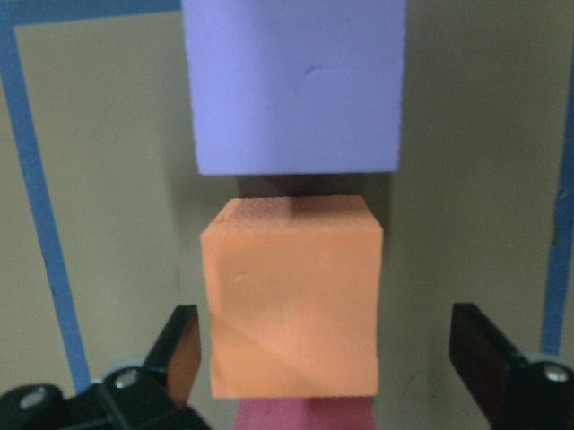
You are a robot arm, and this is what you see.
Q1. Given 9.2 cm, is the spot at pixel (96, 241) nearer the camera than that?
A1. Nope.

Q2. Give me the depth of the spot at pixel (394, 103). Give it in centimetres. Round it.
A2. 12

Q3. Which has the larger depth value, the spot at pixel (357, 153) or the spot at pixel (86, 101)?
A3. spot at pixel (86, 101)

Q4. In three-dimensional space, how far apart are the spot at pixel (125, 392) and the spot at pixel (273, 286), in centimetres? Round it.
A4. 6

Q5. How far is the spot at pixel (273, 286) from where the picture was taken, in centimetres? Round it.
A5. 14

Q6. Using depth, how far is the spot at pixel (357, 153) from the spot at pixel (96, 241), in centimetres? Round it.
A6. 14

